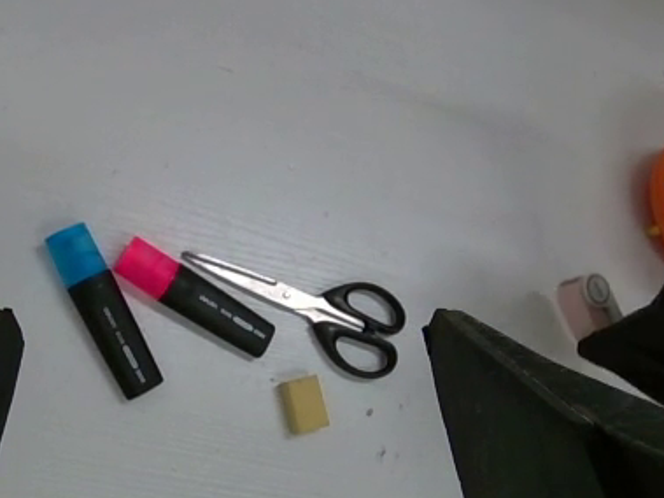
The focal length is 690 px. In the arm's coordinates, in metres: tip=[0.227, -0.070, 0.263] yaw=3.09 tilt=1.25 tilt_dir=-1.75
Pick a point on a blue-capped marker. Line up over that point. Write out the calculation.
Blue-capped marker: pixel (91, 286)
Going straight down, the gripper lands at: (79, 423)
Error right in the image ≈ 0.000 m
Error up in the image ≈ 0.074 m
Image right, in the arm's axes = (cos(yaw), sin(yaw)) = (cos(3.09), sin(3.09)) = (-0.999, 0.052)
Image up, in the arm's axes = (-sin(yaw), cos(yaw)) = (-0.052, -0.999)
Move = error right × image right + error up × image up = 0.000 × (-0.999, 0.052) + 0.074 × (-0.052, -0.999) = (-0.004, -0.074) m
New position = tip + move = (0.227, -0.070) + (-0.004, -0.074) = (0.223, -0.144) m
Length of the move = √((-0.004)² + (-0.074)²) = 0.074 m
Already lined up (within 0.02 m)? 0.074 ≥ 0.02, so no
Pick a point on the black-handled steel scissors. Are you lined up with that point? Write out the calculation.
Black-handled steel scissors: pixel (337, 321)
Going straight down, the gripper lands at: (79, 423)
Error right in the image ≈ 0.161 m
Error up in the image ≈ 0.068 m
Image right, in the arm's axes = (cos(yaw), sin(yaw)) = (cos(3.09), sin(3.09)) = (-0.999, 0.052)
Image up, in the arm's axes = (-sin(yaw), cos(yaw)) = (-0.052, -0.999)
Move = error right × image right + error up × image up = 0.161 × (-0.999, 0.052) + 0.068 × (-0.052, -0.999) = (-0.164, -0.060) m
New position = tip + move = (0.227, -0.070) + (-0.164, -0.060) = (0.063, -0.130) m
Length of the move = √((-0.164)² + (-0.060)²) = 0.175 m
Lined up (within 0.02 m)? 0.175 ≥ 0.02, so no
